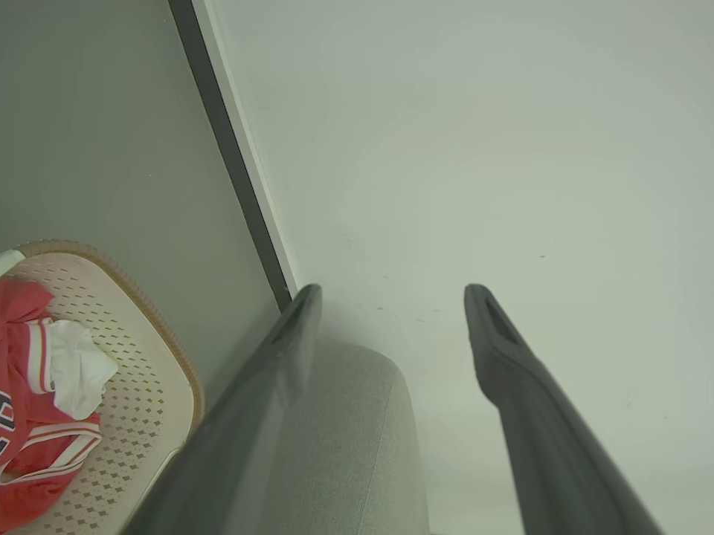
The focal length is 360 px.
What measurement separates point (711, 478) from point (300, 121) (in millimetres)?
1351

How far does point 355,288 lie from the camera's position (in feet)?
2.512

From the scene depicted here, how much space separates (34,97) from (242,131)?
0.282m

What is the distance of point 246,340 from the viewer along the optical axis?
0.759 m

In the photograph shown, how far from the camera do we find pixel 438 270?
698mm

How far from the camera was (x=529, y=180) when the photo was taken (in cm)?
57.3

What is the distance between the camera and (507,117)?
0.534 meters

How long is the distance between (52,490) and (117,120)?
458mm

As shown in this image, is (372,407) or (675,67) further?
(372,407)

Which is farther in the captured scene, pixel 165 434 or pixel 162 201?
pixel 162 201

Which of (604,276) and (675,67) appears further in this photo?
(604,276)

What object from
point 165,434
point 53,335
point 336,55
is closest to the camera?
point 53,335

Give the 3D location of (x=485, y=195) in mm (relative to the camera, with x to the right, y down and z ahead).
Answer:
(220, -125, 602)

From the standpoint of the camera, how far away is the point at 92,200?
47.0cm

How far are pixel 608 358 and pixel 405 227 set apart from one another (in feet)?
1.742

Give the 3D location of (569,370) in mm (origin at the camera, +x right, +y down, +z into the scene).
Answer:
(478, 233, 749)

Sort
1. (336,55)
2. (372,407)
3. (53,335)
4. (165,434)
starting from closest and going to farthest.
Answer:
(53,335), (165,434), (336,55), (372,407)

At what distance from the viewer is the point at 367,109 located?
575mm

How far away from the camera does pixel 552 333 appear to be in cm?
71.0

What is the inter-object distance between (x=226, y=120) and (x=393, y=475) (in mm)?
675

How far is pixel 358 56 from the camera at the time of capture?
538mm

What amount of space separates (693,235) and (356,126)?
0.597 m

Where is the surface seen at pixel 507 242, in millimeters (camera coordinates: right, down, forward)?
(276, -46, 636)
